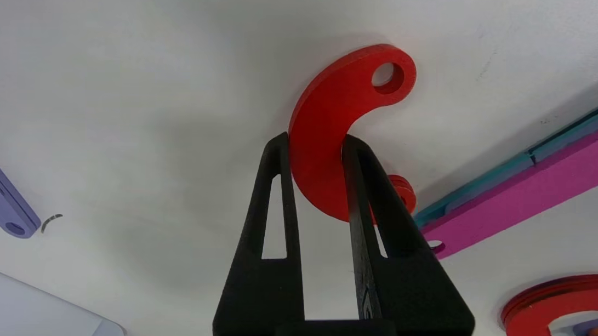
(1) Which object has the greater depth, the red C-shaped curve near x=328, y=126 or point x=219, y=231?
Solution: point x=219, y=231
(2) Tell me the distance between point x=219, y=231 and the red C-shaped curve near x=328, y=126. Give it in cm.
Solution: ~9.7 centimeters
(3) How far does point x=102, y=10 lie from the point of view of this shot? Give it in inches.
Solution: ~4.5 inches
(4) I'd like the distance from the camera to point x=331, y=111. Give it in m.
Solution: ~0.120 meters
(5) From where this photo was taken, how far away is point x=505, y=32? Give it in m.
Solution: ~0.106 meters
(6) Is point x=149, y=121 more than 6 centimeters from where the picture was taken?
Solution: yes
